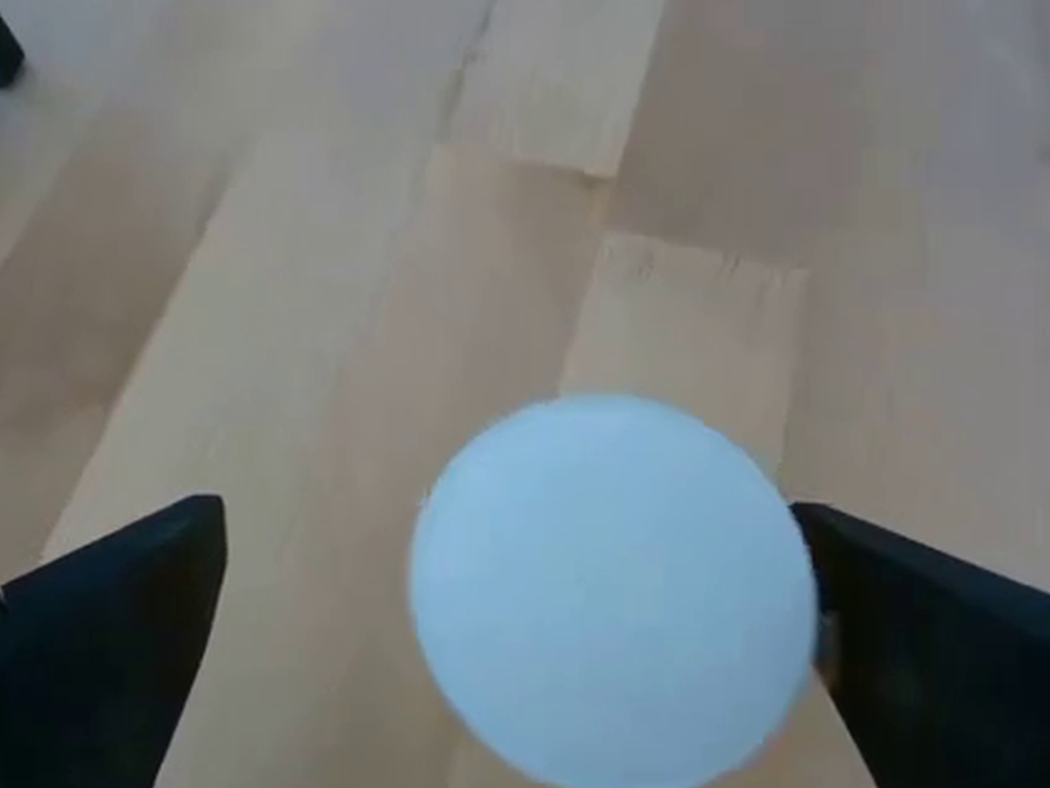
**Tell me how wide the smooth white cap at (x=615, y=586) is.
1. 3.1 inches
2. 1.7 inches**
2.

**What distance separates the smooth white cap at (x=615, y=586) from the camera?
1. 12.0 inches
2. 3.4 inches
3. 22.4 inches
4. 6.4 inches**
2.

